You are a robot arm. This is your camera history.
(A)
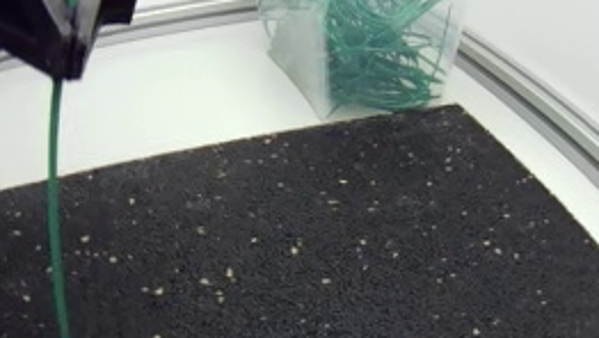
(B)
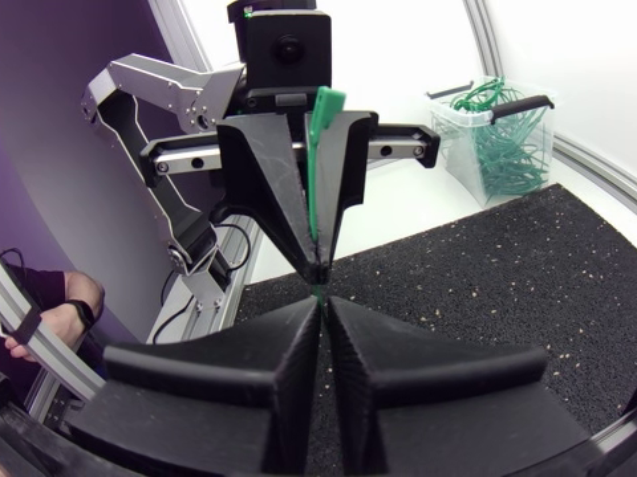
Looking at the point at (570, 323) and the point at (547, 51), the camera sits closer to the point at (570, 323).
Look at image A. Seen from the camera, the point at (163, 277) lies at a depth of 35 centimeters.
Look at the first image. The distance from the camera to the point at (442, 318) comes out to 33 centimeters.
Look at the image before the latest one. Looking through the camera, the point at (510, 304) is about 34 centimeters away.
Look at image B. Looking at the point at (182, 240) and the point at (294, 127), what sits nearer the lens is the point at (294, 127).
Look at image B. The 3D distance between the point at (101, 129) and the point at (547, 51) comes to 82 centimeters.
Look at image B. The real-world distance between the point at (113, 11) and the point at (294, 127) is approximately 259 centimeters.
